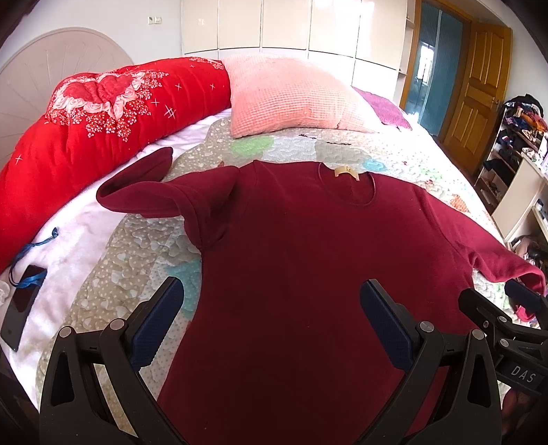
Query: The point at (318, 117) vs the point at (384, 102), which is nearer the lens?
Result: The point at (318, 117) is in front.
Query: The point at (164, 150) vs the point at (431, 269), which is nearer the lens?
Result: The point at (431, 269) is in front.
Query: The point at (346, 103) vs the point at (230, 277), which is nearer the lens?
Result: The point at (230, 277) is in front.
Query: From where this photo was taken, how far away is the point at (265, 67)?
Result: It's about 44.2 centimeters away.
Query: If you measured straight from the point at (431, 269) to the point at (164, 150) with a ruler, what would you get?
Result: 42.6 centimeters
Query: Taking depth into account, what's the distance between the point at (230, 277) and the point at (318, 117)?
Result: It's about 42.9 centimeters.
